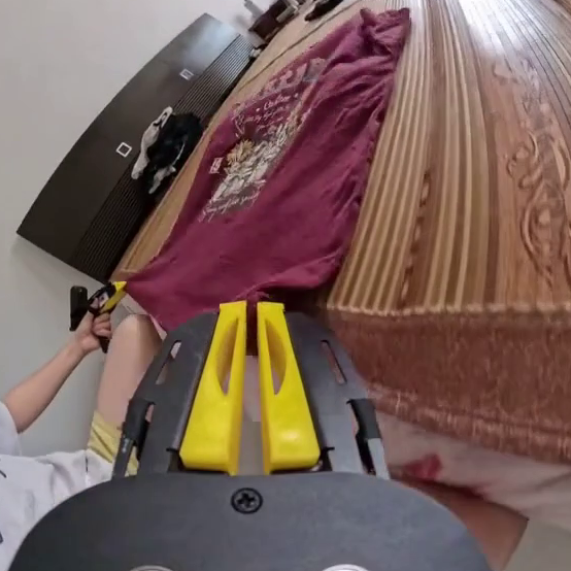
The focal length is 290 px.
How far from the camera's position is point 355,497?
4.7cm

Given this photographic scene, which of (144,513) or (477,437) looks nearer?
(144,513)

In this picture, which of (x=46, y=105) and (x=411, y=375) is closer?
(x=411, y=375)

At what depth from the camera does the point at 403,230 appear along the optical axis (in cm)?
29.3

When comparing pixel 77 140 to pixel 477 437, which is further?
pixel 77 140

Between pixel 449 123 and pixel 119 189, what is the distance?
2.096 meters

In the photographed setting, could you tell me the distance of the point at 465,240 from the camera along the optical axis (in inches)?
8.36

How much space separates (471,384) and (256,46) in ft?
10.965

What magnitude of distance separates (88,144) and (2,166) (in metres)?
0.639

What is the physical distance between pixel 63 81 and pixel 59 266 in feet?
4.403

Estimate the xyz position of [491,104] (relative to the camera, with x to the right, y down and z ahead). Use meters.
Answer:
(0.224, -0.184, 0.228)

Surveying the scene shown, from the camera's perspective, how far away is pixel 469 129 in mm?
248

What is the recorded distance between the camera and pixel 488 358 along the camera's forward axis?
159mm

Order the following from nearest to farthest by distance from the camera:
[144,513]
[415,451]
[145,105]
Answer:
[144,513] → [415,451] → [145,105]

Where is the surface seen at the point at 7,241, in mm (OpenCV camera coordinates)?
(-1765, -254, 1291)

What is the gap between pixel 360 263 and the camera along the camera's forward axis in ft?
1.048

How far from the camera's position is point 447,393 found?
17.1 cm

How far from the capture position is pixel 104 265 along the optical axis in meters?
1.782

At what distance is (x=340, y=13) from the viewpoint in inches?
33.73

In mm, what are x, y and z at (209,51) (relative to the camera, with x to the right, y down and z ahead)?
(-653, -2171, 2084)

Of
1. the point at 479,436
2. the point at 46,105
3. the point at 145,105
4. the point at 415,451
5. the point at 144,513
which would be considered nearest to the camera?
the point at 144,513

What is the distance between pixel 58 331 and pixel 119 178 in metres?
1.165

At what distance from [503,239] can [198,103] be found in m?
2.533
